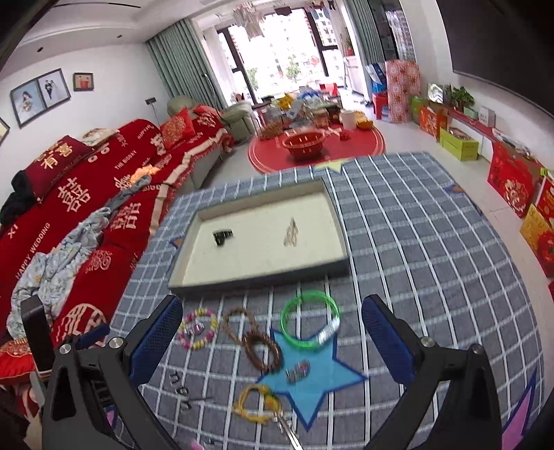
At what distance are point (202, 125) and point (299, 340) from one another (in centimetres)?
223.9

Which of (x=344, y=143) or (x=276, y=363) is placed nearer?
(x=276, y=363)

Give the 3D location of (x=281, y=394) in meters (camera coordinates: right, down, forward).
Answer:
(0.011, 0.179, 0.192)

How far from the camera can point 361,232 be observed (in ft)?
1.059

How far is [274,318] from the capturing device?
0.876 feet

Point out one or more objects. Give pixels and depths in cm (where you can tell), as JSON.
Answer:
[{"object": "red-covered sofa", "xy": [85, 212]}, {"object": "round red table", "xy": [319, 152], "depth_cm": 80.5}, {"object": "green bangle", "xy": [310, 320]}, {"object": "pink-and-yellow bead bracelet", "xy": [199, 329]}, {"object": "black hair clip", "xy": [223, 237], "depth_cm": 40.4}, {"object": "yellow cord bracelet", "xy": [255, 403]}]

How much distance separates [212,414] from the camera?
0.186 m

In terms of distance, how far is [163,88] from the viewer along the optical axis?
2.470 m

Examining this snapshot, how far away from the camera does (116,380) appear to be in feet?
0.138

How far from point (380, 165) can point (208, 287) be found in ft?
1.469

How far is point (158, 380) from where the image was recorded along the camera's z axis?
9.14 inches

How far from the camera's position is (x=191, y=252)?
0.414 m

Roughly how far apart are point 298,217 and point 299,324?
0.659 feet

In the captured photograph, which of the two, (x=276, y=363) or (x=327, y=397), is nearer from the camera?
(x=327, y=397)

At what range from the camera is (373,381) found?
0.171 metres

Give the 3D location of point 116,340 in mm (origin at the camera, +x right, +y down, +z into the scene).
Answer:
(-62, 42, 61)

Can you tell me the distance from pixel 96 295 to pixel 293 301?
2.850ft

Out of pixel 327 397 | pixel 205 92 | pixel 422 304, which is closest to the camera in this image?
pixel 327 397
